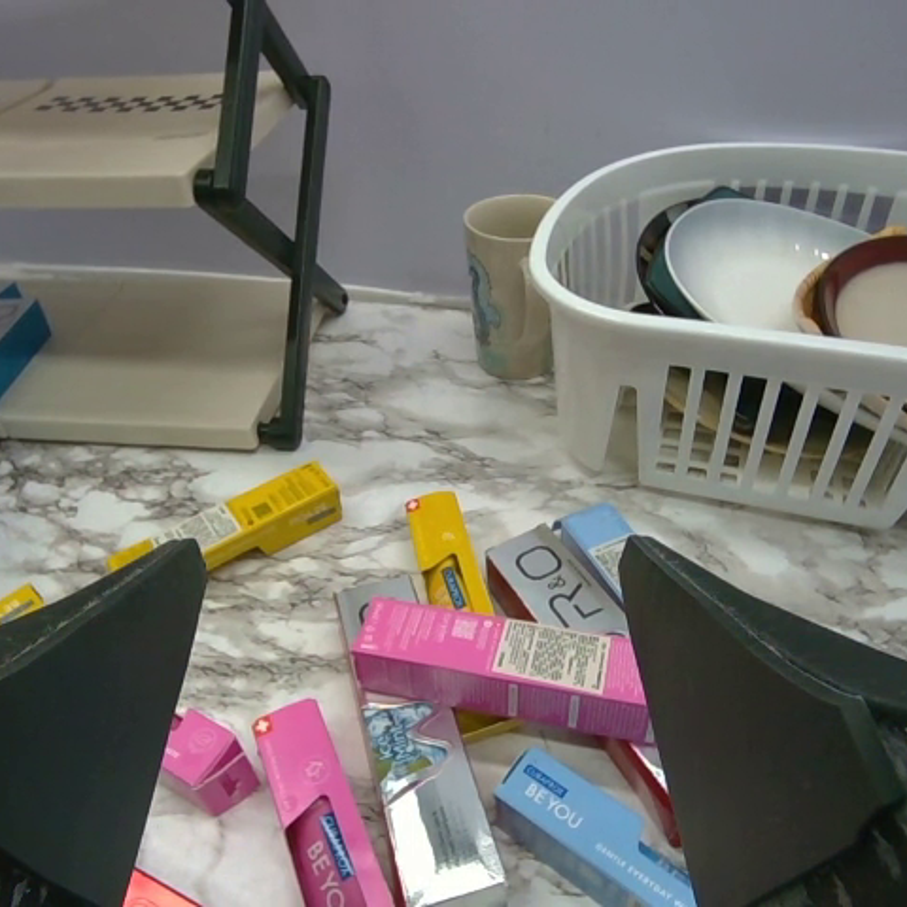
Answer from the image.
Across the image, toward the teal-blue carton seen at (556, 813), which way does the matte yellow carton seen at (295, 505) need to go? Left or right?
a) right b) left
Answer: a
With respect to the camera, is the matte yellow carton seen at (295, 505) moved farther or closer when it's brought to the teal-blue carton seen at (556, 813)?
a) farther b) closer
Answer: b
